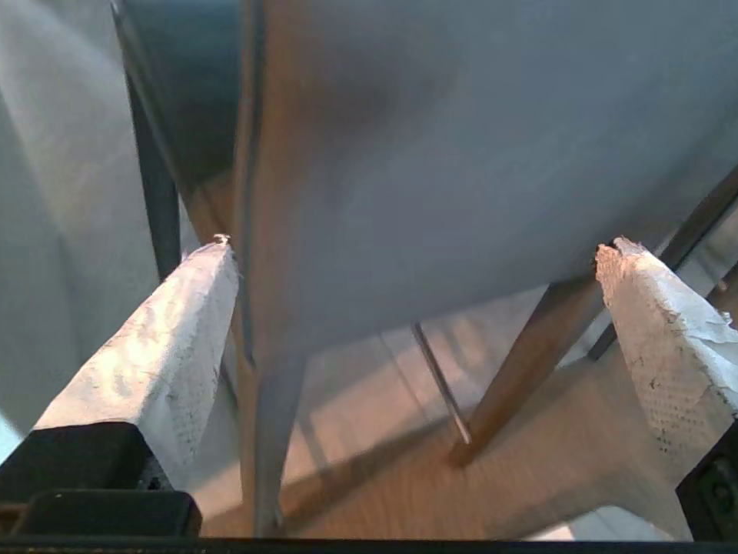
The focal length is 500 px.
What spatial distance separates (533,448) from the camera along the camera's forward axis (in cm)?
89.1

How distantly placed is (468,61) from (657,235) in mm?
301

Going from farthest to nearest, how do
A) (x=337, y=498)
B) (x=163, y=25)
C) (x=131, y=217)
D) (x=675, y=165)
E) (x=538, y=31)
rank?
(x=131, y=217), (x=337, y=498), (x=163, y=25), (x=675, y=165), (x=538, y=31)

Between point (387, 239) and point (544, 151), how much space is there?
0.280 ft

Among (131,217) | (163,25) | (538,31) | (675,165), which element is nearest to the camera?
(538,31)

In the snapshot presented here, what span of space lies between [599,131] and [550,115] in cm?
4.3

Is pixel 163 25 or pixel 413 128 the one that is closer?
pixel 413 128

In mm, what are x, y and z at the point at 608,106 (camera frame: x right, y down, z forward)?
(112, -79, 231)

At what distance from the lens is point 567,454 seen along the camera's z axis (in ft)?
2.938

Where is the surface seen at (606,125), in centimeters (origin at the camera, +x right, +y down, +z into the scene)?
(11.6, -7.4, 24.2)

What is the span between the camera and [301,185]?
186mm

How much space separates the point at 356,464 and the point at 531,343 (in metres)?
0.403

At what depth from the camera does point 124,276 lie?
946 millimetres

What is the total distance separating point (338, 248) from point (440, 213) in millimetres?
52

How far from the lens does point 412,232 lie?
0.794ft

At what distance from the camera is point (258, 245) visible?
8.37 inches

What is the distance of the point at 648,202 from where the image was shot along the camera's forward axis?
33.8 cm

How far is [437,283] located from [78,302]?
81.6 cm

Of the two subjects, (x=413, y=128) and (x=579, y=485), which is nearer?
(x=413, y=128)

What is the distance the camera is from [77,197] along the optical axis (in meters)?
1.046

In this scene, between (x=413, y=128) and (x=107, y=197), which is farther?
(x=107, y=197)

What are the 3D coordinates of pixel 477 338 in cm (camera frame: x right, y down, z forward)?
(22.4, 12.7, 102.5)

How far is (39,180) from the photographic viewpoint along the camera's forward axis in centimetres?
105.5
